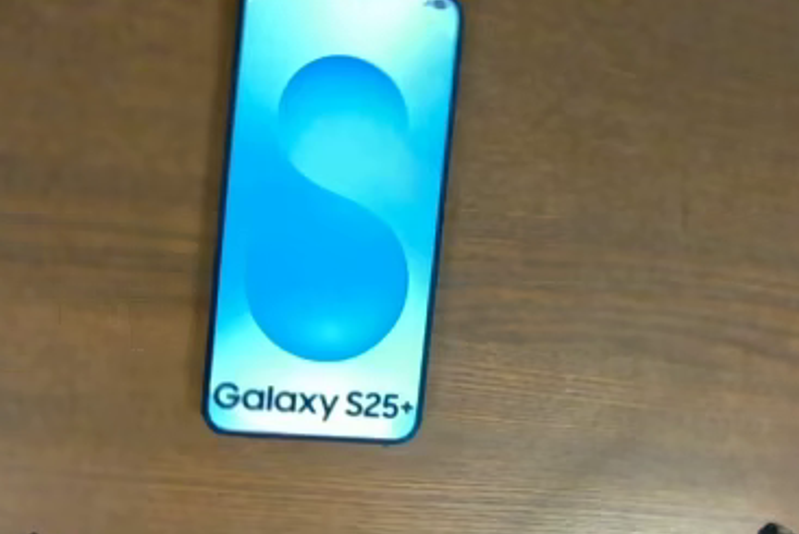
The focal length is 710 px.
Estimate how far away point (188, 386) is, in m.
0.244
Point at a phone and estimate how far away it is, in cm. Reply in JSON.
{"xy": [347, 59], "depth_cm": 24.3}
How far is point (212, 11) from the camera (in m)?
0.237
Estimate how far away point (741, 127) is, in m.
0.290
